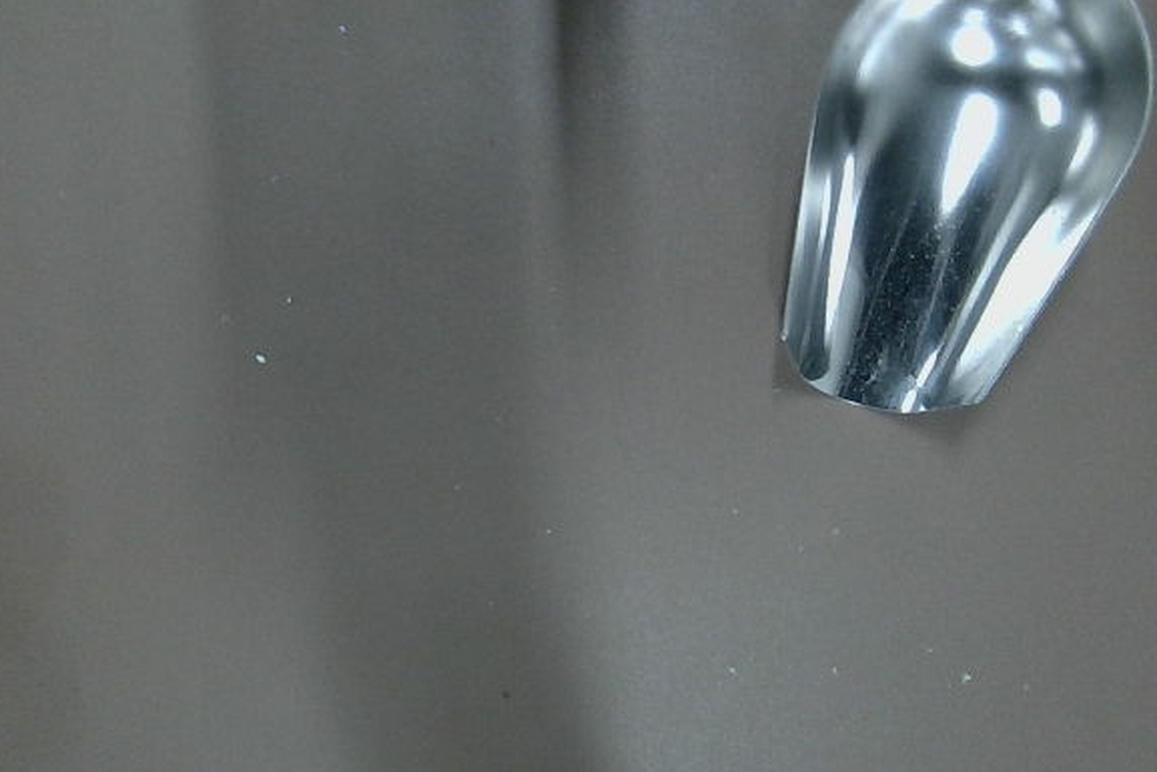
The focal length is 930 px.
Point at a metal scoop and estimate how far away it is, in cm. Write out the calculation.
Position in the image: (967, 185)
Endpoints: (808, 132), (1104, 211)
Size in pixels = sqrt((1104 - 808)**2 + (211 - 132)**2) = 306 px
Actual size ~ 9.6 cm
Distance = focal length * actual size / size in pixels = 930 * 9.6 / 306 = 29.2 cm
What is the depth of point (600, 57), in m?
0.32
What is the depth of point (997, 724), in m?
0.33
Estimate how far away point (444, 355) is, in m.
0.33
